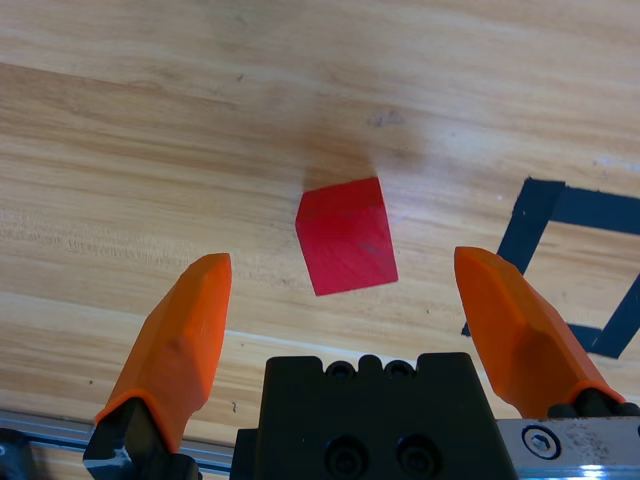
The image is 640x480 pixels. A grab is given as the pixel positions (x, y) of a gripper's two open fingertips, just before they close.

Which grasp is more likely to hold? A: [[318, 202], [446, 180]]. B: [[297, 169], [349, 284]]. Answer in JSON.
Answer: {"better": "B", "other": "finger_hits_object"}

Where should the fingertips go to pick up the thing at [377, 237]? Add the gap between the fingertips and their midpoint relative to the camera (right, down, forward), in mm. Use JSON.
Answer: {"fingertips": [[289, 237], [408, 213]], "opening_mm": 62, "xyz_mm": [15, -9, 201]}

